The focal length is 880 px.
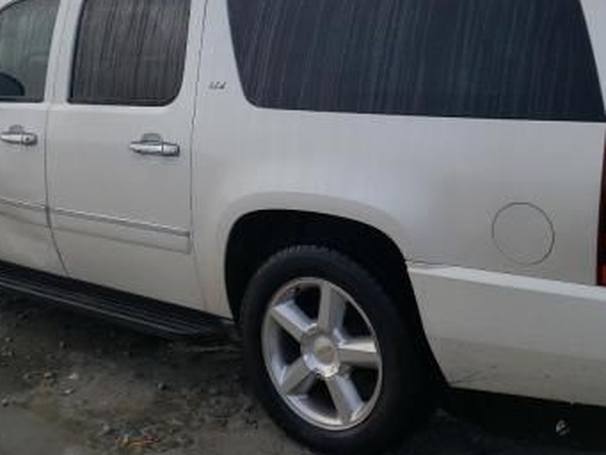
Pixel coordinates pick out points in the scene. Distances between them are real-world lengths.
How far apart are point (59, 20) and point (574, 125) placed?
8.91ft

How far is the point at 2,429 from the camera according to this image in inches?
149

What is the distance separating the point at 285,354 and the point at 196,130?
0.98 m

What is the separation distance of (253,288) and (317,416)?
555 millimetres

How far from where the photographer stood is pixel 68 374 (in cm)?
438

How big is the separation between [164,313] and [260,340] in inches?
25.2

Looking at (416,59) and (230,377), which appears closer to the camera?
(416,59)

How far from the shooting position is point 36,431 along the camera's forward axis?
3.76 m

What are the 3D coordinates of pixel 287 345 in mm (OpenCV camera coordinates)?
(-64, 474, 3556)

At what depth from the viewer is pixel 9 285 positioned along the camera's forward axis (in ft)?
15.3

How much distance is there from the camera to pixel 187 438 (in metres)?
3.66

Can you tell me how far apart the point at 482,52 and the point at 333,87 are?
23.6 inches

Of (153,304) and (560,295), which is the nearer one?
(560,295)

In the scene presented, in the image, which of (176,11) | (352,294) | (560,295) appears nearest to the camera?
(560,295)

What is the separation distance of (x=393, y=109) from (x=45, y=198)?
2.03 meters

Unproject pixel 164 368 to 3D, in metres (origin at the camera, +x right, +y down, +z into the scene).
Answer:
(-0.70, 0.71, 4.44)

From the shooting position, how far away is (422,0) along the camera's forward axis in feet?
10.0

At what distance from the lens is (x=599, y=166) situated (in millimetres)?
2585

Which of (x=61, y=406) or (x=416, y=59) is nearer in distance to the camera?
(x=416, y=59)

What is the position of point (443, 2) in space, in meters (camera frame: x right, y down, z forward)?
(0.48, -0.78, 3.00)

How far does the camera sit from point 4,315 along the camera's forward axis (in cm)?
532

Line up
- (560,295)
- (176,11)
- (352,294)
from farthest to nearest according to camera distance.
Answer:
1. (176,11)
2. (352,294)
3. (560,295)

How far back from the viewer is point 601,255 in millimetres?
2616
